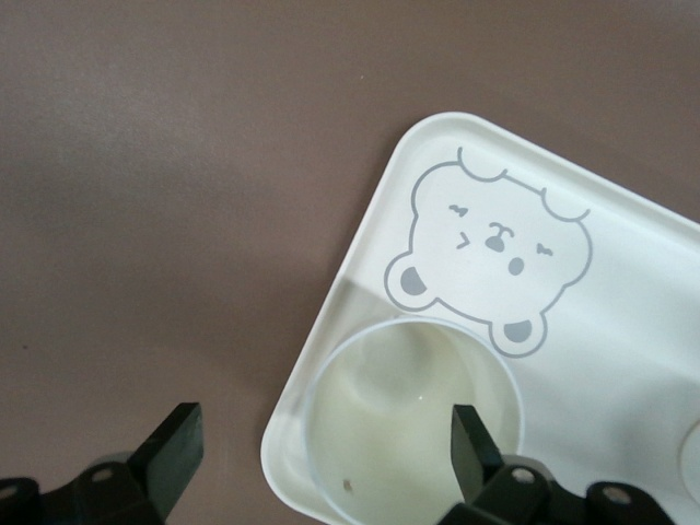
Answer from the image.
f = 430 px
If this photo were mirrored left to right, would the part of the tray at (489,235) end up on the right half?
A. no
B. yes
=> A
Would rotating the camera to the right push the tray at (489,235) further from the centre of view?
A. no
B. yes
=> A
